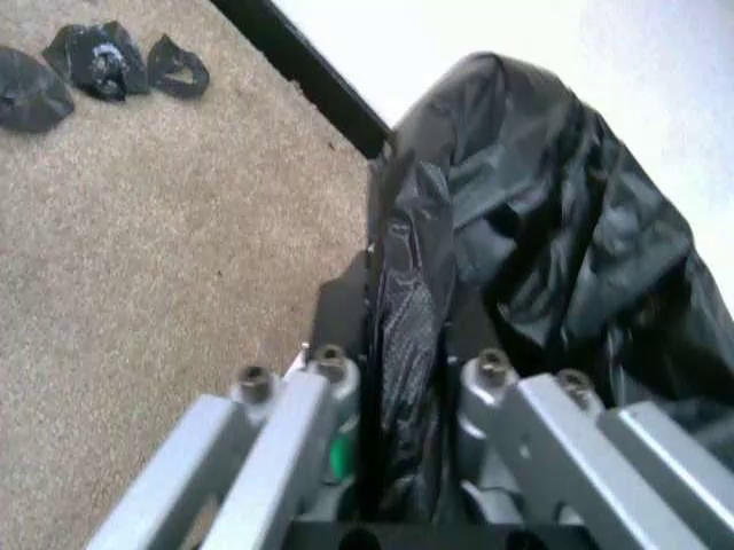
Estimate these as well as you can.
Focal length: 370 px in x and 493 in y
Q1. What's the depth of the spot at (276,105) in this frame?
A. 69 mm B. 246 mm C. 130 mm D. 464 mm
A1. D

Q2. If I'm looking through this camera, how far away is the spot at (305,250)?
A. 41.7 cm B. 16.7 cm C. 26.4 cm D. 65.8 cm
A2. A

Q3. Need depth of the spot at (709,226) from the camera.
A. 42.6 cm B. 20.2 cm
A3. A

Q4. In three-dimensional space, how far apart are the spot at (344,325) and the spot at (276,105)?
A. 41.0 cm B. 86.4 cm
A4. A

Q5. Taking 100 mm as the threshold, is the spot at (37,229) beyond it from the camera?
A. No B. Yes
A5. B

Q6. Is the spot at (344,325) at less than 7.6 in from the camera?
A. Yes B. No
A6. A

